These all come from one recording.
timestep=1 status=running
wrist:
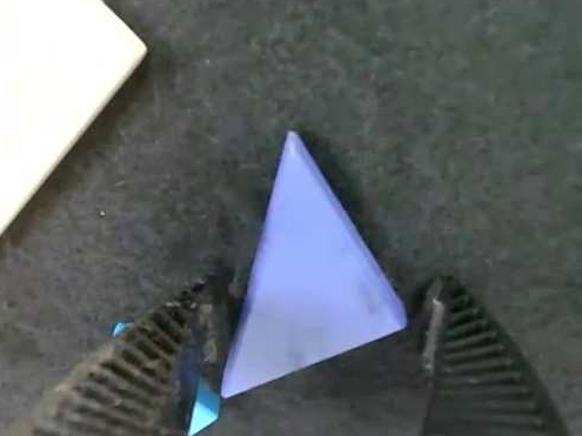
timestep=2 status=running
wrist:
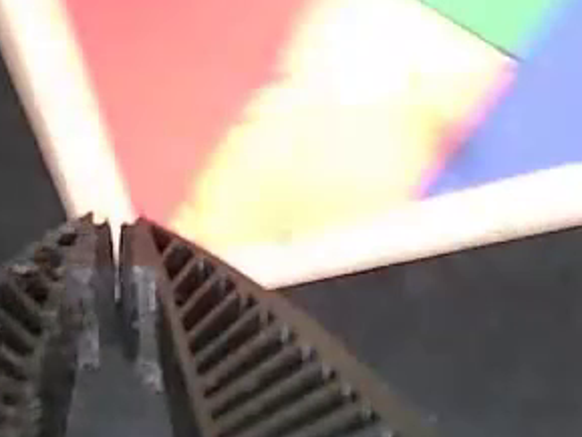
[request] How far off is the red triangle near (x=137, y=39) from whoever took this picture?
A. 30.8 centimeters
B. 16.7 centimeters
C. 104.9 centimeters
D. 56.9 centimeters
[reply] B
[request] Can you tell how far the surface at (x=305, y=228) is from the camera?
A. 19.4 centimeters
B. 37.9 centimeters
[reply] A
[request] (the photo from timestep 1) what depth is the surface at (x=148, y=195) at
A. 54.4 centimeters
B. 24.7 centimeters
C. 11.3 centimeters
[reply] C
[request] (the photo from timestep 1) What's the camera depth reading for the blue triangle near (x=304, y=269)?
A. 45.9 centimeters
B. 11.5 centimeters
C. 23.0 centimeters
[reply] B
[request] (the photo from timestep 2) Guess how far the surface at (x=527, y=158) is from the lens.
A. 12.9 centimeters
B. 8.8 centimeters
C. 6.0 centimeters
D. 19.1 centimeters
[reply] D
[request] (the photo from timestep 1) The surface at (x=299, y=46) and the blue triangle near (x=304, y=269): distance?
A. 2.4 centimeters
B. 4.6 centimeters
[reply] B
